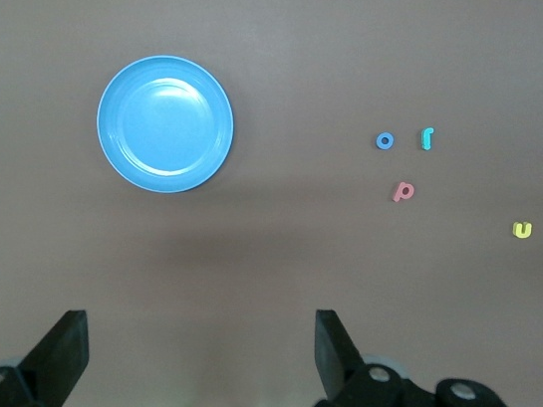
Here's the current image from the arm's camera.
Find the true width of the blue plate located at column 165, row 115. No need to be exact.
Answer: 20 cm
